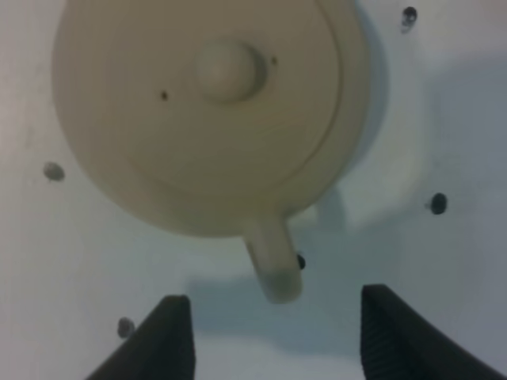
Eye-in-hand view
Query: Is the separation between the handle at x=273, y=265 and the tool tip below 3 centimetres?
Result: yes
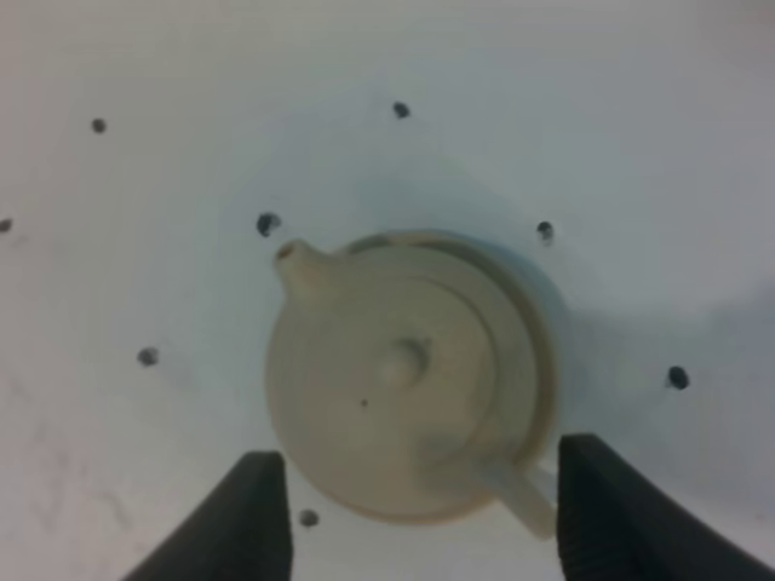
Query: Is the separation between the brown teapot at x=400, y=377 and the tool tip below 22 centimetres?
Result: yes
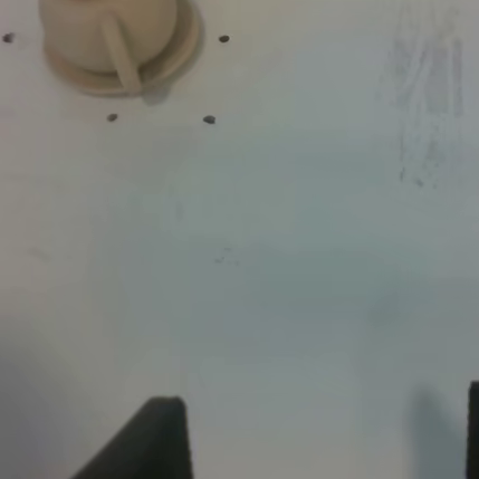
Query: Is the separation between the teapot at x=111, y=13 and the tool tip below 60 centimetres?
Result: yes
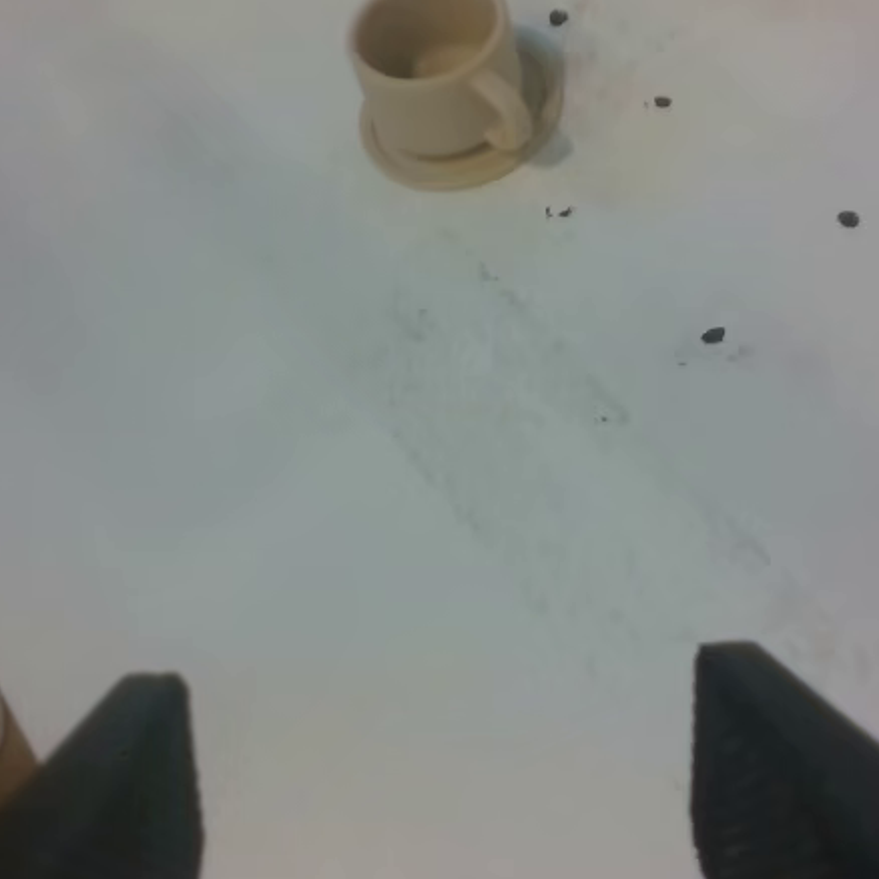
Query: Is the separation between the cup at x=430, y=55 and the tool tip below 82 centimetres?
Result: yes
